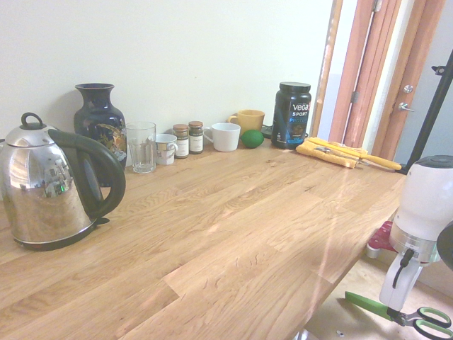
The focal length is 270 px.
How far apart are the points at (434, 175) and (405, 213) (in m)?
0.083
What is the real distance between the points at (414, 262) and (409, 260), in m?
0.025
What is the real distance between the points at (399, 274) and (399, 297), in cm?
4.6
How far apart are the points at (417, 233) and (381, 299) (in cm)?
13.2
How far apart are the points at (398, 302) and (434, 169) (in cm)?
22.7
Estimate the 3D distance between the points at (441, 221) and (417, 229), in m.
0.036
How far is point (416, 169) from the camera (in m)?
0.444
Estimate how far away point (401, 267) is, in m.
0.445
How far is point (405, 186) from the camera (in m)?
0.465
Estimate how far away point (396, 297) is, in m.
0.457
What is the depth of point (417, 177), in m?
0.438
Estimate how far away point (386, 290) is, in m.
0.466
